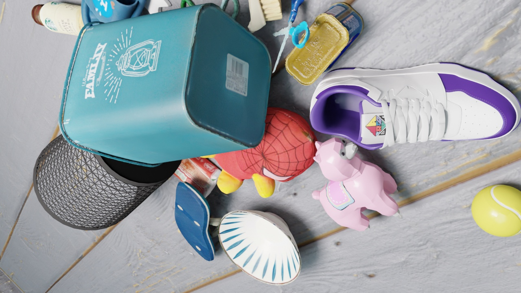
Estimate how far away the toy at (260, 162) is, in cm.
60.1
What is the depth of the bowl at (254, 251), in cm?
72.4
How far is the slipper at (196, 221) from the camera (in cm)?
80.0
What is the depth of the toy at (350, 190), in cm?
54.7
